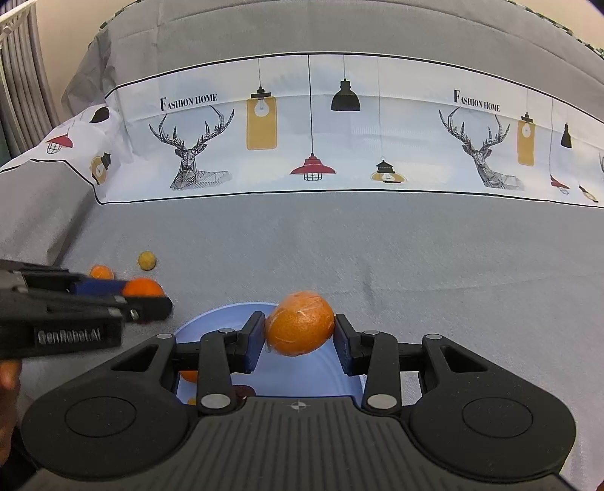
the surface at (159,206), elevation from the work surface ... 0.0 centimetres
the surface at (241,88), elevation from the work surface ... 14.7 centimetres
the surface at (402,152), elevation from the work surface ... 2.2 centimetres
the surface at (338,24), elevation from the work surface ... 27.3 centimetres
